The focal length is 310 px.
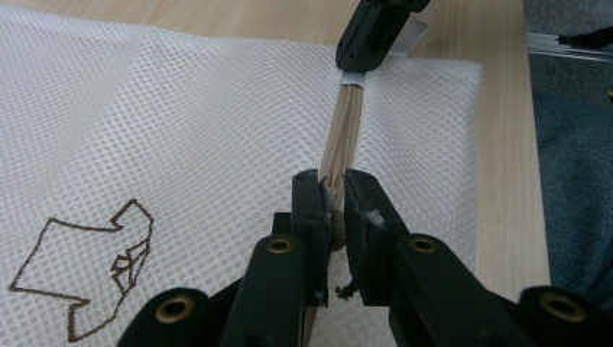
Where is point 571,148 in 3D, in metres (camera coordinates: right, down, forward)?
(0.176, -0.017, 0.206)

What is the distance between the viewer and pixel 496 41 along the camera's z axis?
0.20m

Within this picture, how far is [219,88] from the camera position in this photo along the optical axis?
0.19m

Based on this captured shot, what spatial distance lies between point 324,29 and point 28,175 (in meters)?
0.20

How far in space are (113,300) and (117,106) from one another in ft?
0.36

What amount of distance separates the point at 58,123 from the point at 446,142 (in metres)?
0.22

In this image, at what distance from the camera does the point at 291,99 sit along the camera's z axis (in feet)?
0.59

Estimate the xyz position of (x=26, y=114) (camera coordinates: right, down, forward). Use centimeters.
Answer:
(-17.1, -3.6, 19.0)

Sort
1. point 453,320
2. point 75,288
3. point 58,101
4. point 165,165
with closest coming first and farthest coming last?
point 453,320 < point 75,288 < point 165,165 < point 58,101

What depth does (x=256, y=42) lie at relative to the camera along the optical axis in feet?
0.67

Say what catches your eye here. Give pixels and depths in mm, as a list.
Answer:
- brown line drawing (87,275): 143 mm
- beige zip (346,130): 166 mm

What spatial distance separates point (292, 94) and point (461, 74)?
0.09 m

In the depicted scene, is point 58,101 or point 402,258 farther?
point 58,101

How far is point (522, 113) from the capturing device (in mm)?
176

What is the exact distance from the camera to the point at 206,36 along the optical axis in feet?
0.72

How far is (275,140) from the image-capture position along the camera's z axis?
0.17 m

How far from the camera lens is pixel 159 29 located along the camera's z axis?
213 millimetres

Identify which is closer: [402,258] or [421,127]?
[402,258]
